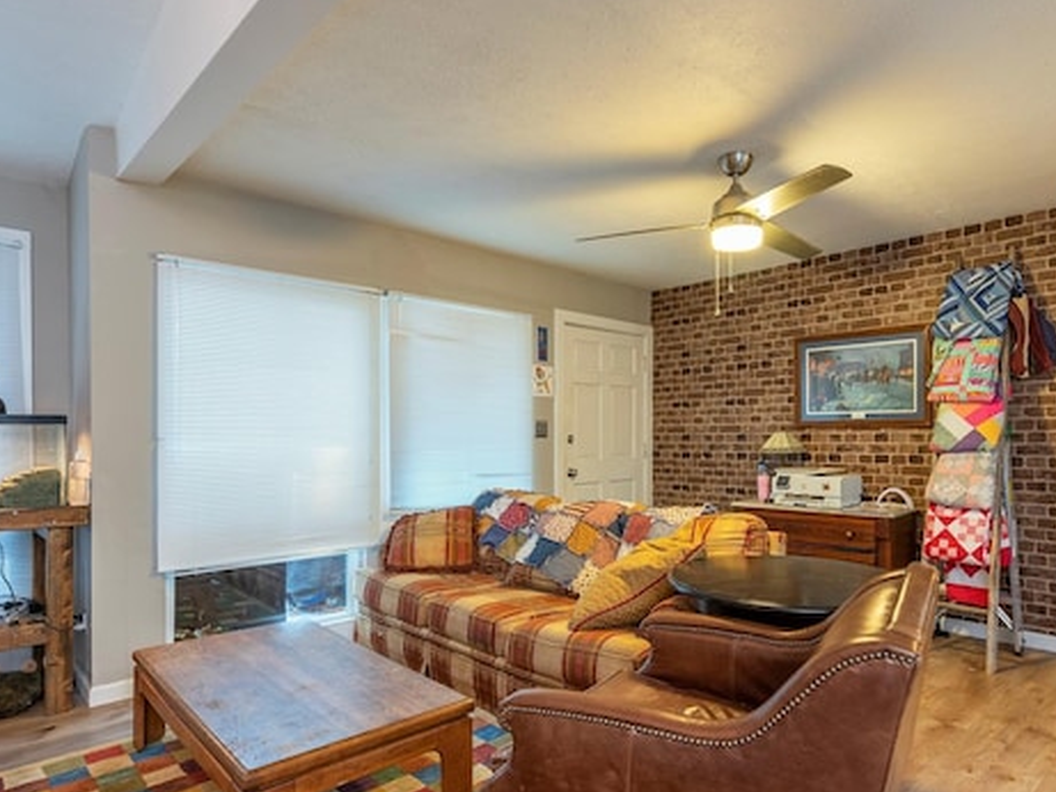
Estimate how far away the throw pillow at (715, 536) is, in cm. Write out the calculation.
Edges: (673, 534), (768, 533)
Physical span ≈ 37.9 cm
Apparent span = √((768 - 673)² + (534 - 533)²) = 95 px
Focal length ≈ 680 px
Distance = focal length × physical span / apparent span = 680 × 37.9 / 95 = 271.3 cm
